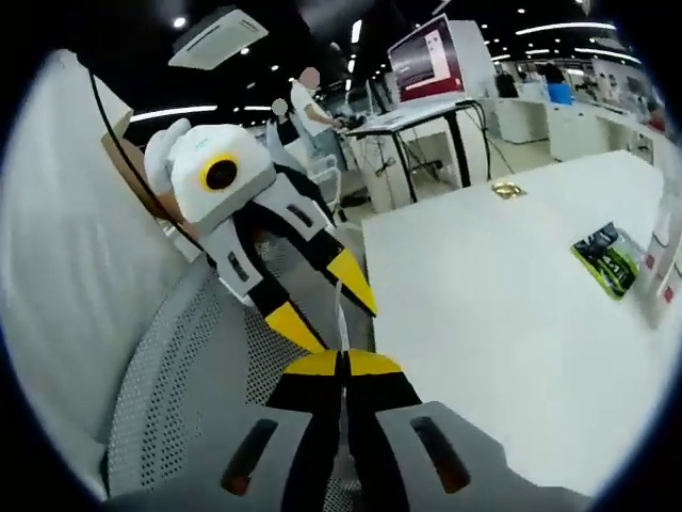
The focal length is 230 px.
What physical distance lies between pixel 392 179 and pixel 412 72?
1224 mm

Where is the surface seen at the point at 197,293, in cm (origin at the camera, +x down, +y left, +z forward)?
(3.7, 12.8, 16.7)

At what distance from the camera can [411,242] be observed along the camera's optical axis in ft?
1.169

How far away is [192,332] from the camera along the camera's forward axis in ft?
0.466

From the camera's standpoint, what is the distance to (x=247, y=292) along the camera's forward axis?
144mm

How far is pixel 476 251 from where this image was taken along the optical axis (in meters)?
0.284

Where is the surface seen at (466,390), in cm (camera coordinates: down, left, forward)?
(12.5, -11.1, 15.2)

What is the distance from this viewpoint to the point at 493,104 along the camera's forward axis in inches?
98.35

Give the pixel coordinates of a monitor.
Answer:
(426, 53)

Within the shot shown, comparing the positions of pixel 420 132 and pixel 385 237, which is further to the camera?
pixel 420 132

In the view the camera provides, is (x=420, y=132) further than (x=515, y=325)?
Yes

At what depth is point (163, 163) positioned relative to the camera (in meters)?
0.105

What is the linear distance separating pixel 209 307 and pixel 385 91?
592.4 centimetres

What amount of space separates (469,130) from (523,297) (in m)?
1.916

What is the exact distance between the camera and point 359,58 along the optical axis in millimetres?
3696

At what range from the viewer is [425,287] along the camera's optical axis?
273 mm

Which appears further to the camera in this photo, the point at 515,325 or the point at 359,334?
the point at 359,334

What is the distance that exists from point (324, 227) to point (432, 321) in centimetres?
16.3

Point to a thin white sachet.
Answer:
[339,312]
